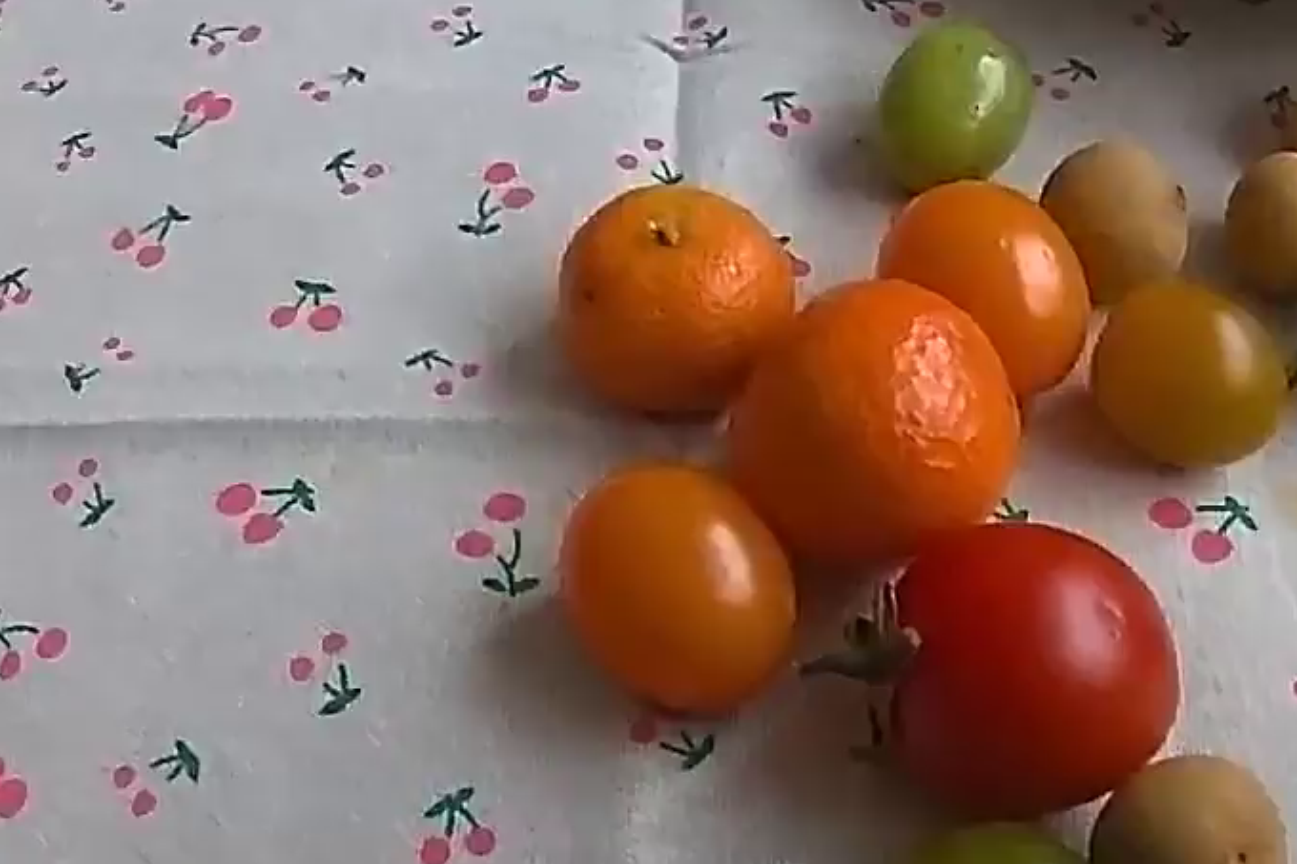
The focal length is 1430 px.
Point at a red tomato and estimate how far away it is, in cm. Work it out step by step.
Pixel: (1038, 693)
Endpoints: (1035, 525), (1035, 815)
Span in the image = 815 - 525 = 290 px
Actual span ≈ 3.7 cm
Distance = focal length · actual span / span in the image = 1430 · 3.7 / 290 = 18.2 cm
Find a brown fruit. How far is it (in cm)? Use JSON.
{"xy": [1198, 840], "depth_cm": 16.4}
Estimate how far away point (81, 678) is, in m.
0.213
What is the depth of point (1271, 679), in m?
0.201
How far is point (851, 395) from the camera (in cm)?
18.8
